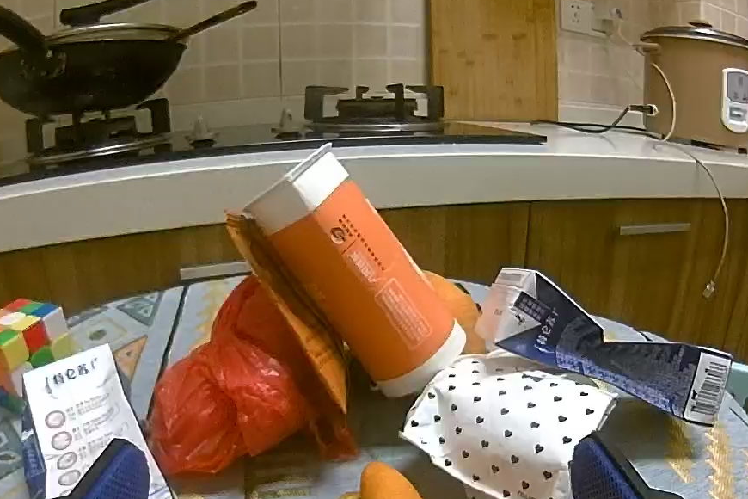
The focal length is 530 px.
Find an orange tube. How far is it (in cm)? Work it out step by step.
Pixel: (352, 286)
Edges: (315, 311), (401, 243)
Size in the image = √((401 - 315)² + (311 - 243)²) = 110 px
Real size ≈ 4.9 cm
Depth = focal length × real size / size in the image = 530 × 4.9 / 110 = 23.6 cm
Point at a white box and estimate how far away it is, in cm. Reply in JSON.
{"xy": [85, 423], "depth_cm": 22.3}
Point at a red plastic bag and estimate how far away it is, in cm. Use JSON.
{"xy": [223, 406], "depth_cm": 23.0}
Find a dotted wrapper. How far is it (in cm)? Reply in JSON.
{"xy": [503, 436], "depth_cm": 19.6}
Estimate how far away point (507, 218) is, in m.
0.55
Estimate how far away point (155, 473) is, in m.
0.19
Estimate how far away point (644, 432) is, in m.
0.25
